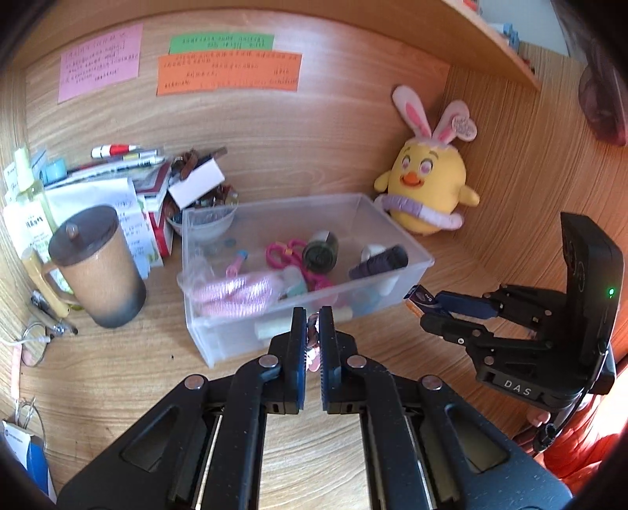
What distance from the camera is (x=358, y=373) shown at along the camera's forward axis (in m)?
0.069

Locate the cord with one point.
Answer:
(313, 334)

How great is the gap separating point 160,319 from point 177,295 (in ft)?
0.127

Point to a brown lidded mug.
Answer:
(98, 267)

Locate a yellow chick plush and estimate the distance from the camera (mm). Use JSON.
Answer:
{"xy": [428, 188], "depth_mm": 354}

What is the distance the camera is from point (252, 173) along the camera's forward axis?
36.9cm

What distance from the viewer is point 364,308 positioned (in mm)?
257

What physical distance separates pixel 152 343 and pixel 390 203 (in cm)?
39.7

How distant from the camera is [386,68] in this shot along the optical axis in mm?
316

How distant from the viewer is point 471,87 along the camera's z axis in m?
0.307

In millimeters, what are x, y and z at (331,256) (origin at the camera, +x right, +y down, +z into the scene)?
(21, 3, 277)

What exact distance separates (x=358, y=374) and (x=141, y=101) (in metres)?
0.386

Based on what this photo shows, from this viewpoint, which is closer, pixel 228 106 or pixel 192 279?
pixel 192 279

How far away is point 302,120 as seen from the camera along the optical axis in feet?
1.124

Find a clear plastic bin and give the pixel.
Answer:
(393, 220)

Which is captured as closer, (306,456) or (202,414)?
(202,414)

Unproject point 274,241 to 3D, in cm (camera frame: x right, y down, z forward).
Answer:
(-5.5, -1.8, 34.1)

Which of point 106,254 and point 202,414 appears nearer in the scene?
point 202,414

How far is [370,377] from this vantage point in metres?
0.067

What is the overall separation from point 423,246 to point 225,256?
33.2 centimetres

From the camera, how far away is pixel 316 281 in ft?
0.949
